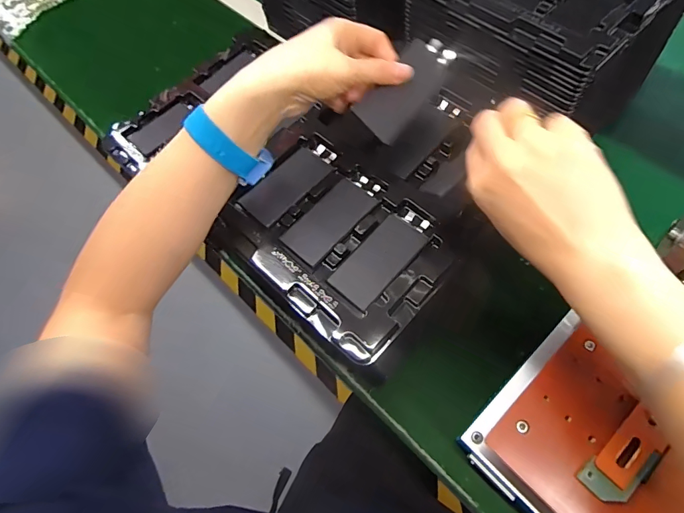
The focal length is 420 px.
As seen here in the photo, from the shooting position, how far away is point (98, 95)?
0.869m

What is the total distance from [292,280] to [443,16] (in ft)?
1.005

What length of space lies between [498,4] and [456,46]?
0.058 meters

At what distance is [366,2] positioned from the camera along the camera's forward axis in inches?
20.53

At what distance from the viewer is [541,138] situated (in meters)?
0.219

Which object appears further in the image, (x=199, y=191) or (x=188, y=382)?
(x=188, y=382)

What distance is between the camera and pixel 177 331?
0.762 meters

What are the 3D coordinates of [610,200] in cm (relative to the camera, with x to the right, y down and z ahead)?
(14.2, -3.0, 20.8)

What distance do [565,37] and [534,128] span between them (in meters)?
0.193

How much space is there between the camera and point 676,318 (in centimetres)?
18.2

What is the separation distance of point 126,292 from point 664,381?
0.352m

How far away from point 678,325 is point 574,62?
26.0 cm

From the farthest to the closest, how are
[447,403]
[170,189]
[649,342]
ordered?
1. [447,403]
2. [170,189]
3. [649,342]

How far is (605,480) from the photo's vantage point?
0.886ft

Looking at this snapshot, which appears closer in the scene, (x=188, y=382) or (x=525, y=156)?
(x=525, y=156)

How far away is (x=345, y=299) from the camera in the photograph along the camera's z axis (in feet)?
1.123

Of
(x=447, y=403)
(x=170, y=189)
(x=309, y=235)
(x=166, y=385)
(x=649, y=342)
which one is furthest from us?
(x=166, y=385)

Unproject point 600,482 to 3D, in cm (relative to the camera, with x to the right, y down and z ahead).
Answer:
(17.8, 15.5, 27.1)

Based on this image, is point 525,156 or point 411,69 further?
point 411,69

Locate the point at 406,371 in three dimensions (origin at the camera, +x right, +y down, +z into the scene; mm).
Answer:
(68, 120, 431)

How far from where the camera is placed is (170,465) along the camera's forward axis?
2.500 ft

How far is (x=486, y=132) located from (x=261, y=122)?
16.8 centimetres

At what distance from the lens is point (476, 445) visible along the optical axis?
0.349 metres
